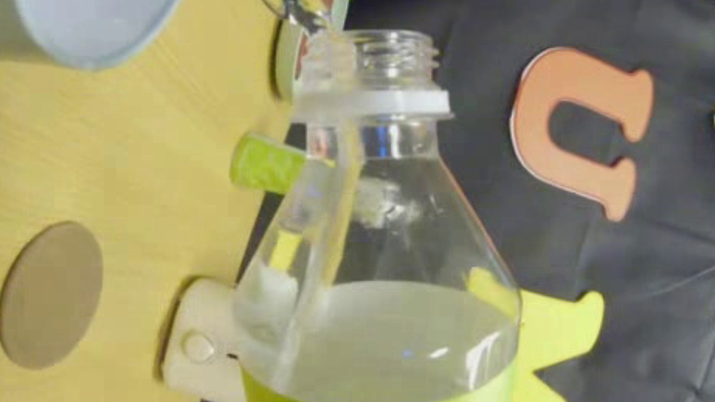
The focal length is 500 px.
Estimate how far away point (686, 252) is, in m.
0.884
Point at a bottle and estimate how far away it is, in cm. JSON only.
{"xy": [380, 300], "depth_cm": 9.1}
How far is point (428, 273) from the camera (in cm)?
9.5
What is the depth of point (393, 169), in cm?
9.9
